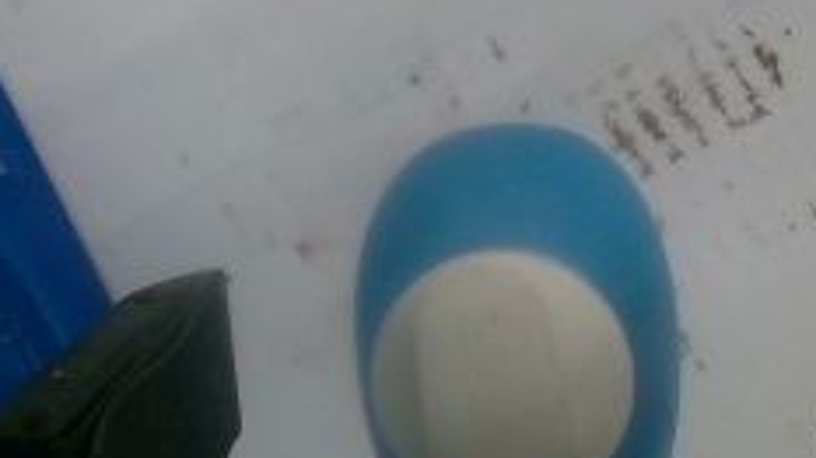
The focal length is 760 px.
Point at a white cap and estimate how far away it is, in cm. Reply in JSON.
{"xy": [502, 379], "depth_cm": 8.7}
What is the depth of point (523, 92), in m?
0.277
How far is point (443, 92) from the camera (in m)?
0.280
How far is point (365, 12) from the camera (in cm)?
28.1
